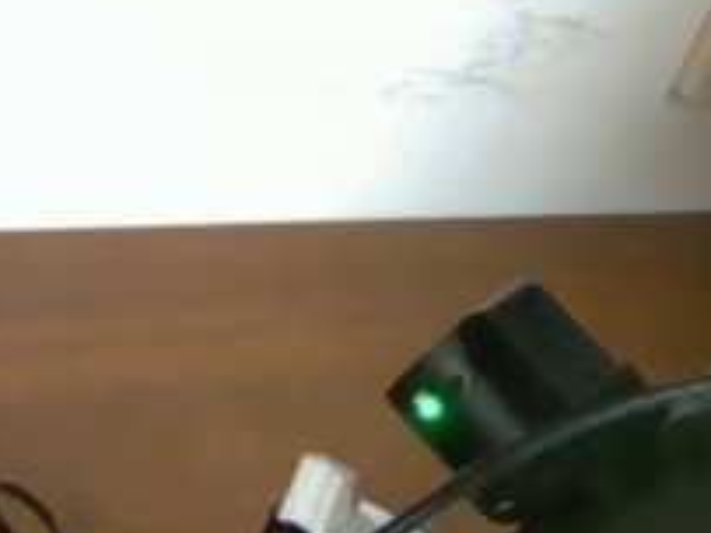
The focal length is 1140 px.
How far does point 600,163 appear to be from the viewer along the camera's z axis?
103.0cm

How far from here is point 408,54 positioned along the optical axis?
2.806 ft

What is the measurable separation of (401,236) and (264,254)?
0.123 meters

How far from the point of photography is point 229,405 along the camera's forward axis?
0.740m

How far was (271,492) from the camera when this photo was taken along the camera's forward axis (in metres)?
0.692

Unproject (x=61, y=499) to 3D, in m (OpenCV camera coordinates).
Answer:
(-0.150, 0.125, 0.652)

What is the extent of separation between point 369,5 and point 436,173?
178 mm

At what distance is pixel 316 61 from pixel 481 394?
470 millimetres

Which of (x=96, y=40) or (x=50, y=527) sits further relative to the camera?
(x=96, y=40)

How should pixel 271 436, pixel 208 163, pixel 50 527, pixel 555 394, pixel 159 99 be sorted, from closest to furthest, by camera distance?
pixel 555 394
pixel 50 527
pixel 271 436
pixel 159 99
pixel 208 163

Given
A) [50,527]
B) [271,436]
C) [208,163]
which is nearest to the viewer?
[50,527]

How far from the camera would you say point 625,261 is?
40.46 inches

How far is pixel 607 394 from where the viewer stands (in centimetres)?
39.5

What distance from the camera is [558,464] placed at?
388 mm

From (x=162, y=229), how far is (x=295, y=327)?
122 millimetres

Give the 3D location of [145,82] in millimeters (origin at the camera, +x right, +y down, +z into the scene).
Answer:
(-125, -114, 785)

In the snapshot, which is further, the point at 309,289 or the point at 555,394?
the point at 309,289

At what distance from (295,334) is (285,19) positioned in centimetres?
20.8

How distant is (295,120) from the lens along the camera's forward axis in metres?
0.854

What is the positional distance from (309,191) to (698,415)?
1.903 feet

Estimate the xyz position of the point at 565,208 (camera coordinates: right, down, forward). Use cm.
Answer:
(19.3, -5.4, 104.9)

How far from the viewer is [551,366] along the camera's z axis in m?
0.395

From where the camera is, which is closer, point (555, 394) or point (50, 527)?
point (555, 394)
